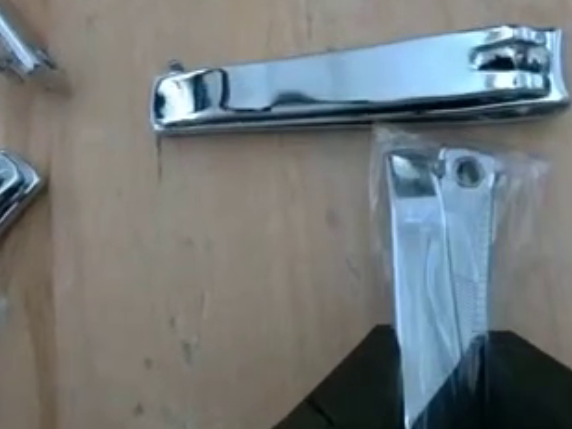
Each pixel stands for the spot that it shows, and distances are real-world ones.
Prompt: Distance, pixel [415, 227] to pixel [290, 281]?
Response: Approximately 2.3 cm.

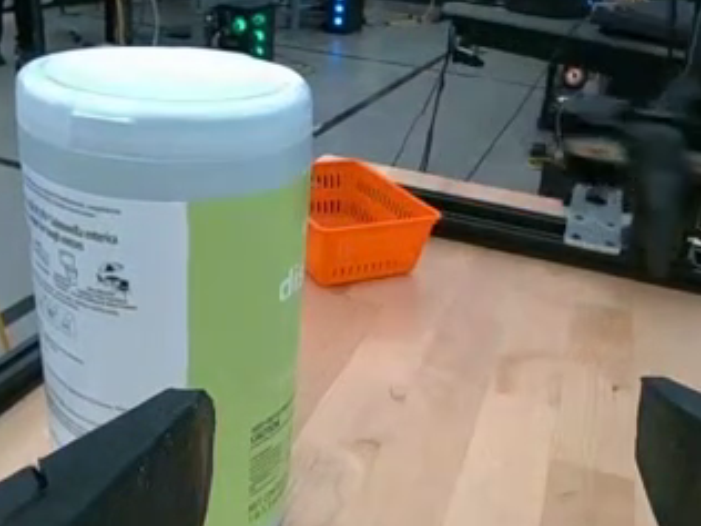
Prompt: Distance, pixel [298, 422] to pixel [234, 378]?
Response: Approximately 16.1 cm.

